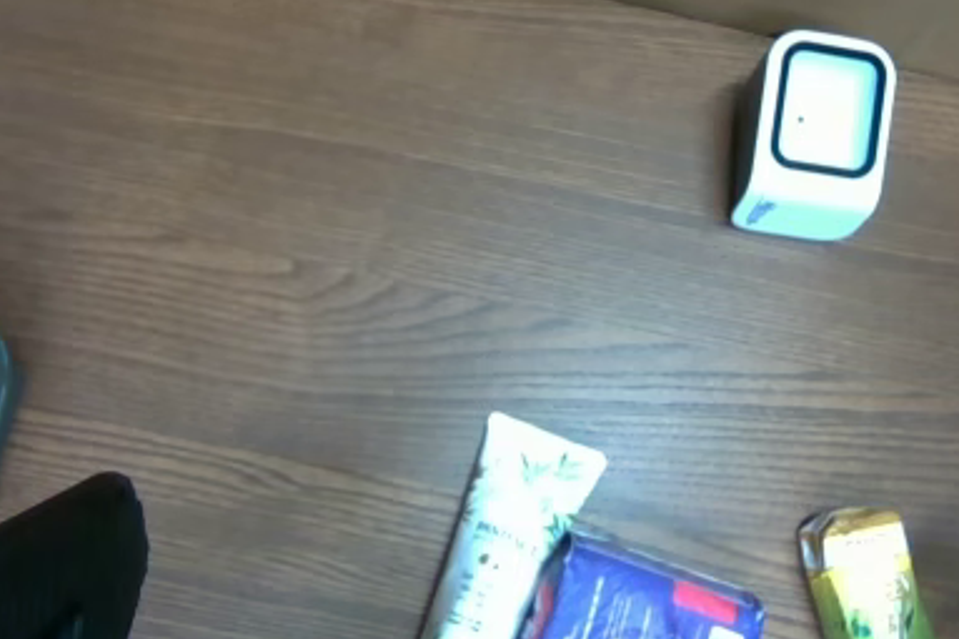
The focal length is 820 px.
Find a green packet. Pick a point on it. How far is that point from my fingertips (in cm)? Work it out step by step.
Where the fingertips would meet: pixel (548, 518), depth: about 9.5 cm
Green packet: pixel (850, 542), depth: about 47.1 cm
Ahead = object depth - fingertip depth = 47.1 - 9.5 = 37.6 cm
Right of the fingertips: about 17.2 cm
Down from the fingertips: about 14.8 cm
Total distance = sqrt(ahead^2 + right^2 + down^2) = sqrt(37.6^2 + 17.2^2 + 14.8^2) = 43.9 cm
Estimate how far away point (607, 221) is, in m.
0.574
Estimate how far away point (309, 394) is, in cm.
50.8
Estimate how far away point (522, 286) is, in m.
0.550
